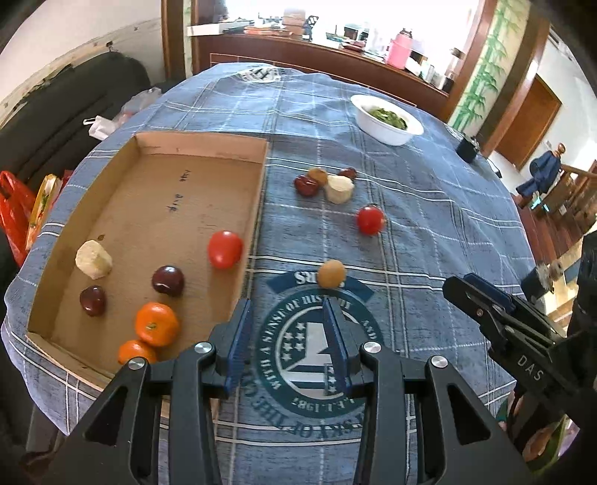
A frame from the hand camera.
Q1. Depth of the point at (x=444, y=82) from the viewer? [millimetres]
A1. Around 530 millimetres.

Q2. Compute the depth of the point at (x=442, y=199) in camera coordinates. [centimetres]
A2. Around 30.7 centimetres.

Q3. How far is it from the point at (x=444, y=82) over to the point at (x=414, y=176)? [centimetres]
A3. Around 63.3 centimetres.

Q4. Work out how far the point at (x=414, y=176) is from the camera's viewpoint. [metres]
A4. Around 0.327 metres.

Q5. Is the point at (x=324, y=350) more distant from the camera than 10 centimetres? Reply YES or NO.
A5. YES.

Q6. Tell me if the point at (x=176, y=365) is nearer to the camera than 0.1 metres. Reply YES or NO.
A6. YES.

